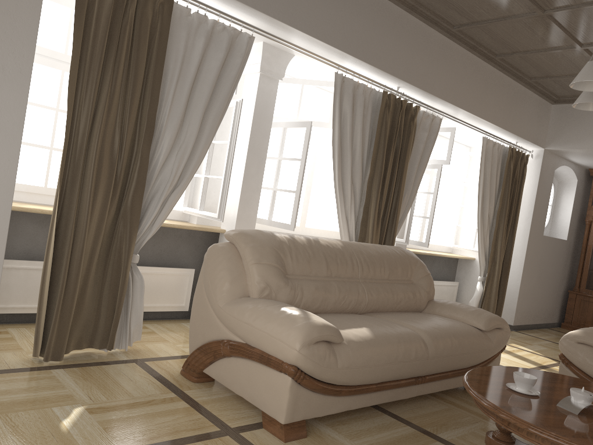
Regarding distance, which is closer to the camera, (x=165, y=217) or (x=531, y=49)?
(x=165, y=217)

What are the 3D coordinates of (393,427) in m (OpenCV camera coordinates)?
(0.52, 1.09, 2.75)

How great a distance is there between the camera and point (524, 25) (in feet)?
14.3

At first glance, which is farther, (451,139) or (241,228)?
(451,139)

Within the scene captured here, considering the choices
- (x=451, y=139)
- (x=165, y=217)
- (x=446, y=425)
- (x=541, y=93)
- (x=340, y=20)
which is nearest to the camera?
(x=446, y=425)

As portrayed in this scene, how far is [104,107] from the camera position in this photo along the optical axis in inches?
113

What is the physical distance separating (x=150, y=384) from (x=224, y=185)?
5.04 ft

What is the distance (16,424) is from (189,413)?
74 centimetres

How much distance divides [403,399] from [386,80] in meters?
2.74

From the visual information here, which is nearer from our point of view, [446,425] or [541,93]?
[446,425]

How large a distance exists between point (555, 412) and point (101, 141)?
8.66ft

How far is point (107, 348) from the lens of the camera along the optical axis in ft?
10.1

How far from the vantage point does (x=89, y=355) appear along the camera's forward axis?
121 inches

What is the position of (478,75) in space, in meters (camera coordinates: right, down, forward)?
(1.84, -1.49, 5.21)

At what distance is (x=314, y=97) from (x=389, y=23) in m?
1.19

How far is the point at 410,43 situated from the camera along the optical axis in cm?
444

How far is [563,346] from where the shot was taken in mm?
3651

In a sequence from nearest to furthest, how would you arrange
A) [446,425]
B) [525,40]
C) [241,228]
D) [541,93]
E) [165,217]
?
1. [446,425]
2. [165,217]
3. [241,228]
4. [525,40]
5. [541,93]

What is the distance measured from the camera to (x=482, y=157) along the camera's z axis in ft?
19.0

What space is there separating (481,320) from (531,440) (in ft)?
5.24

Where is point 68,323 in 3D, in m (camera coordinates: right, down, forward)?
(-1.28, 0.56, 2.89)

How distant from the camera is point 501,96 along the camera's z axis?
5.56m

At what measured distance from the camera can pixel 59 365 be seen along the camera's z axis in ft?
9.33
